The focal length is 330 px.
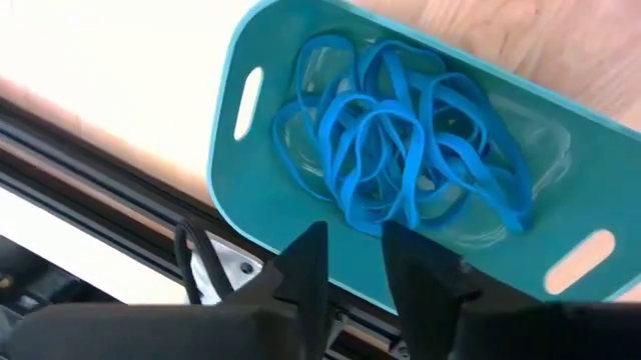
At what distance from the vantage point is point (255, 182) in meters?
0.158

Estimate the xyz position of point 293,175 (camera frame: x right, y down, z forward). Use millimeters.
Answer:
(-15, -4, 171)

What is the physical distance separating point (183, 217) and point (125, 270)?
134mm

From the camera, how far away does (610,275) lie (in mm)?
108

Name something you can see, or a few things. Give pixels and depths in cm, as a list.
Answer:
- turquoise-blue basket (402, 171): 14.9 cm

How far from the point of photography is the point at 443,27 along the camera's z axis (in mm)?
137

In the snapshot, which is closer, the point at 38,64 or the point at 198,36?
the point at 198,36

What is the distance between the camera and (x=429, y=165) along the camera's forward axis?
140 millimetres

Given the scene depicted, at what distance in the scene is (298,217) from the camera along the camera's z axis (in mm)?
164

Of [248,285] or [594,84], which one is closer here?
[248,285]

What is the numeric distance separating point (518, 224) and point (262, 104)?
0.126 meters

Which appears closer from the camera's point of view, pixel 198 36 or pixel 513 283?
pixel 513 283

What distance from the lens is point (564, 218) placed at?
0.139 m

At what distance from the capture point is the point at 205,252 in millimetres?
173

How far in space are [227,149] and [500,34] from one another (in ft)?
0.403

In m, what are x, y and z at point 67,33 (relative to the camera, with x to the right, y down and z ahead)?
(-0.157, -0.092, 0.197)

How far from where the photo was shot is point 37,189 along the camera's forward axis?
0.258m

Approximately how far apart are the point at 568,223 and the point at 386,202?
7.8cm
